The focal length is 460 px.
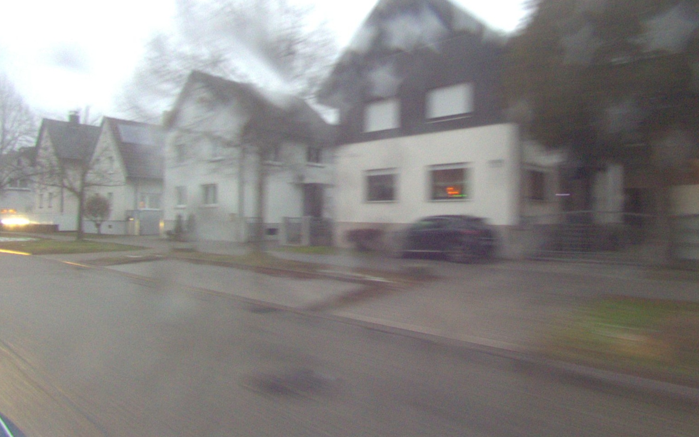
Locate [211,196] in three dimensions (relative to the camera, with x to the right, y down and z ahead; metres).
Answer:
(-8.18, -1.28, 27.49)

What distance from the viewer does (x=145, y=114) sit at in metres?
12.2

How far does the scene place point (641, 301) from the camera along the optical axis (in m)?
7.72

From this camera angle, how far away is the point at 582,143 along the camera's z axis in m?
13.0

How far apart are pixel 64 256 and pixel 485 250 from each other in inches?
663

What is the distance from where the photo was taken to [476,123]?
15472 millimetres

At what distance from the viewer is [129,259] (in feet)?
60.8

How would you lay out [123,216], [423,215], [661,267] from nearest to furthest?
[661,267]
[423,215]
[123,216]

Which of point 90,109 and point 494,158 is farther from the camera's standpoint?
point 90,109

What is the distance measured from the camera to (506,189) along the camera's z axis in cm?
1480

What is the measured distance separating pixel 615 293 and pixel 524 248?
608cm

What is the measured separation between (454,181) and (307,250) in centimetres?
798

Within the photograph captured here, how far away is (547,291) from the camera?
9038 millimetres

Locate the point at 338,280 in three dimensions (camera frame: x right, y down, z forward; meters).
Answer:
(-0.24, 1.43, 10.86)

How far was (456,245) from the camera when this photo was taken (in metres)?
13.6

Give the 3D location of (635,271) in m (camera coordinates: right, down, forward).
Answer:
(7.68, 1.39, 11.93)

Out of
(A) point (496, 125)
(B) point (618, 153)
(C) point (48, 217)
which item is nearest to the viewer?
(B) point (618, 153)

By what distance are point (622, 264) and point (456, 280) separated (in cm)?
557

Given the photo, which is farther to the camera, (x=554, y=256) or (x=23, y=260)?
(x=23, y=260)

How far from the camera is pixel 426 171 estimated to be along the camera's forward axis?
16935 mm

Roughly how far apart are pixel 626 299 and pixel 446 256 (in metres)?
6.26

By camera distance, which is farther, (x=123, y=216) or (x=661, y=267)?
(x=123, y=216)

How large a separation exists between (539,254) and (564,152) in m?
3.17
